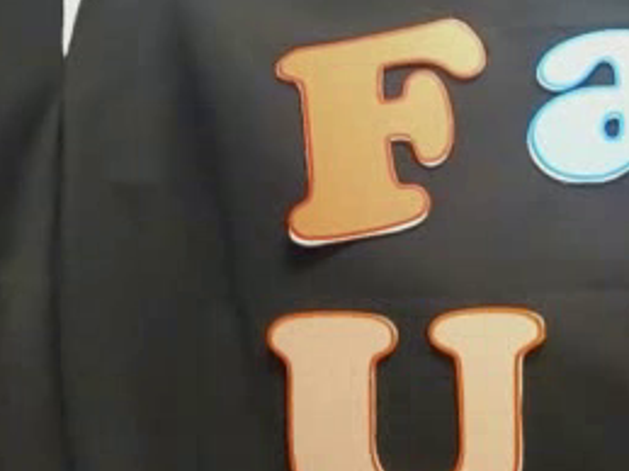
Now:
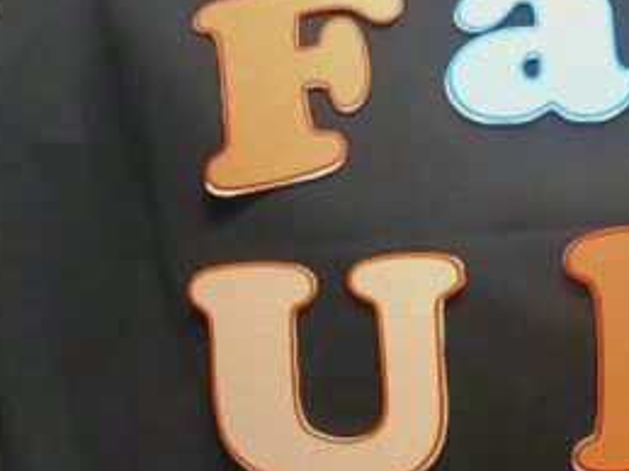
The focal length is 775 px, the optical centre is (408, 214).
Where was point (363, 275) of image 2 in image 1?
[444, 328]
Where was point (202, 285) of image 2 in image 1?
[282, 332]
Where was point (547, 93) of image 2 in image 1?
[627, 153]
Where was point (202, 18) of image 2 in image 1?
[285, 65]
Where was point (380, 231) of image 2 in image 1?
[461, 286]
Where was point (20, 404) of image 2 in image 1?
[92, 441]
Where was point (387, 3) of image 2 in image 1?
[470, 58]
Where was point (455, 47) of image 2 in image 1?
[537, 104]
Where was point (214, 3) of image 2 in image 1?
[297, 51]
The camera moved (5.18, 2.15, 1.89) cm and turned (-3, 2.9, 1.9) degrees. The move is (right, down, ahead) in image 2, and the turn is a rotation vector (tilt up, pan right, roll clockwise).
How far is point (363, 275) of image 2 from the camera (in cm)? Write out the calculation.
Same point in image 1: (444, 328)
Lens distortion: too large to triangulate
Depth ≈ 87.6 cm
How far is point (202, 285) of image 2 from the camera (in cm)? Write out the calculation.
Same point in image 1: (282, 332)
Lens distortion: too large to triangulate
Depth ≈ 91.2 cm
